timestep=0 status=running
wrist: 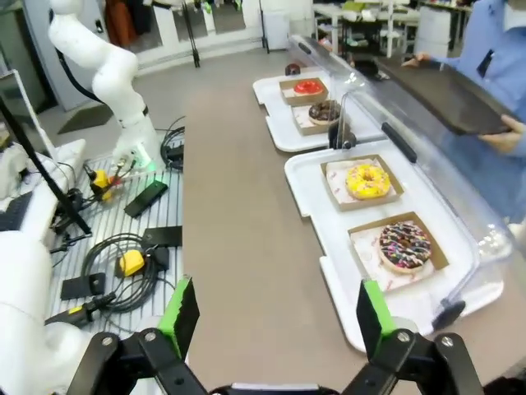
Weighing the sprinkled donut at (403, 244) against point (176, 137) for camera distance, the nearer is the sprinkled donut at (403, 244).
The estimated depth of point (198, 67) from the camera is 370.7 cm.
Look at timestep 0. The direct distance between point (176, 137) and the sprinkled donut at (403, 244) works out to 90.8 cm.
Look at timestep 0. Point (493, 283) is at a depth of 39.0 cm.
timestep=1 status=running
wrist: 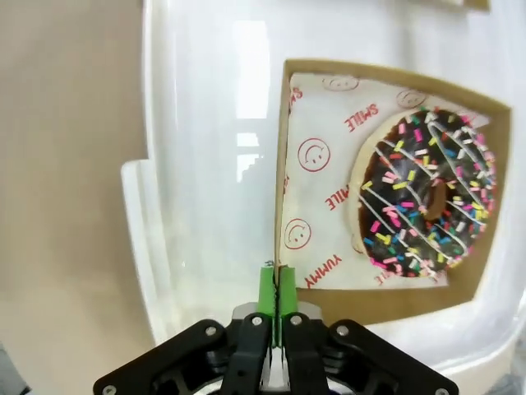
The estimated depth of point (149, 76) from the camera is 14.3 cm.
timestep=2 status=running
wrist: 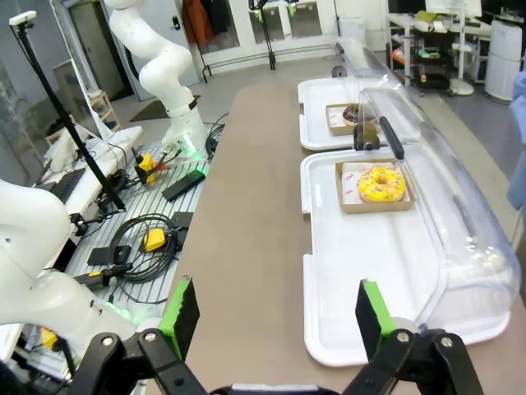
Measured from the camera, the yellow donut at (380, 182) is 54.3 cm away.
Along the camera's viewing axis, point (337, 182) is 58.8 cm out.
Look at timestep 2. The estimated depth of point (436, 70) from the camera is 256.2 cm.
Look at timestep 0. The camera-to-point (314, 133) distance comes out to 75.3 cm.
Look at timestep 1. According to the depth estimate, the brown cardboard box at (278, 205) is 16.0 cm from the camera.
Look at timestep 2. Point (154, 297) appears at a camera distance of 67.5 cm.
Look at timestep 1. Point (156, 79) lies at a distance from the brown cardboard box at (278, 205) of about 9.7 cm.
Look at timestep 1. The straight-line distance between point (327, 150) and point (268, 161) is 3.4 cm.
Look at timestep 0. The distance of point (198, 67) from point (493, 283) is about 408.9 cm.
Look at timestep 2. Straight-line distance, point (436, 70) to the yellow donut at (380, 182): 293.5 cm.
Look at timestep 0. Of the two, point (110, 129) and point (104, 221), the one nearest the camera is point (104, 221).
